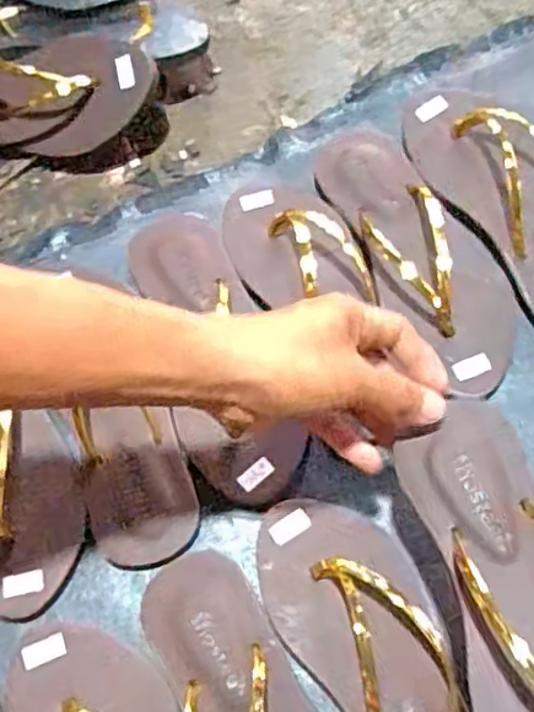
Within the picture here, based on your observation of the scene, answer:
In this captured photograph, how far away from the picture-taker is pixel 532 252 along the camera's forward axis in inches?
20.78

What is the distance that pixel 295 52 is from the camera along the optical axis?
2.167ft

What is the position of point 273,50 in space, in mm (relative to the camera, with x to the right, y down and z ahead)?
(6, -277, 665)

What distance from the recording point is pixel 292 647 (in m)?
0.435

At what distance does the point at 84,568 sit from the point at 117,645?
57 millimetres

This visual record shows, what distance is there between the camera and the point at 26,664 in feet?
1.455

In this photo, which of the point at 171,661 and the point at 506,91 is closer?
the point at 171,661

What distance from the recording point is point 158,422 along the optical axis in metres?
0.499

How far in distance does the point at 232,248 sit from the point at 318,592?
26.7cm

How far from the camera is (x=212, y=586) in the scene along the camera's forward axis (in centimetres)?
45.6

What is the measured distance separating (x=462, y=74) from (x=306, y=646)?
46.7 cm

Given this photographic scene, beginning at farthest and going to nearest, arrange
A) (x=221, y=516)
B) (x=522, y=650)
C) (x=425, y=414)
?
(x=221, y=516) > (x=425, y=414) > (x=522, y=650)

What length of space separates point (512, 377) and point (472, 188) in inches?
5.95

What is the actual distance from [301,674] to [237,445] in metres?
0.151

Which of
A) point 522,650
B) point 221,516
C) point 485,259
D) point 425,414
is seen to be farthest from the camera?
point 485,259

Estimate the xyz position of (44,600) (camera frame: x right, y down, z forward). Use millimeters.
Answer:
(-141, 156, 465)

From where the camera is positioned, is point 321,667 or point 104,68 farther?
point 104,68

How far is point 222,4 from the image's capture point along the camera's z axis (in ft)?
2.252

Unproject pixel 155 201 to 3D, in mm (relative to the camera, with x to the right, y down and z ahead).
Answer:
(-89, -124, 594)

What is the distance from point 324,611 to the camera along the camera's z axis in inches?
17.66

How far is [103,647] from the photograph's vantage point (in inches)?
17.61

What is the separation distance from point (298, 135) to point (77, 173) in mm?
188
